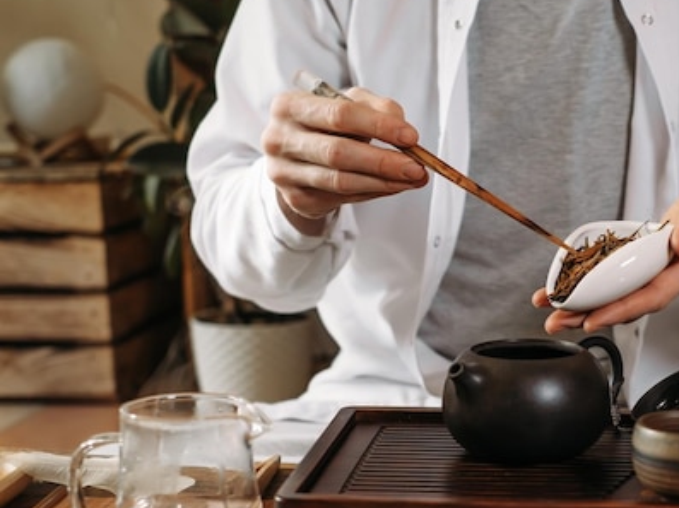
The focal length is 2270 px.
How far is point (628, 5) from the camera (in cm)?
172.6
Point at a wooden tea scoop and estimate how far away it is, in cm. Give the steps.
Location: (438, 163)
Edge pixels: (295, 74), (572, 248)
Apparent size = sqrt((572 - 295)^2 + (248 - 74)^2) = 327 px
Actual size: about 21.2 cm
Depth = focal length * actual size / apparent size = 2270 * 21.2 / 327 = 147.2 cm
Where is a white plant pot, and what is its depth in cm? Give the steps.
Location: (253, 356)
Edge pixels: (192, 353), (312, 360)
Apparent size = sqrt((312 - 192)^2 + (360 - 353)^2) = 120 px
Actual size: about 15.1 cm
Depth = focal length * actual size / apparent size = 2270 * 15.1 / 120 = 285.6 cm
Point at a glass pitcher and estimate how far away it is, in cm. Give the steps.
Location: (180, 472)
Edge pixels: (70, 460), (255, 479)
Apparent size = sqrt((255 - 70)^2 + (479 - 460)^2) = 186 px
Actual size: about 10.5 cm
Depth = focal length * actual size / apparent size = 2270 * 10.5 / 186 = 128.1 cm
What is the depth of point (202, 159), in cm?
178.5
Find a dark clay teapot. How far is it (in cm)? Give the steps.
Location: (531, 399)
Edge pixels: (443, 413), (623, 380)
Apparent size = sqrt((623 - 443)^2 + (413 - 380)^2) = 183 px
Actual size: about 10.5 cm
Depth = focal length * actual size / apparent size = 2270 * 10.5 / 183 = 130.2 cm
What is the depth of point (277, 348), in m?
2.853
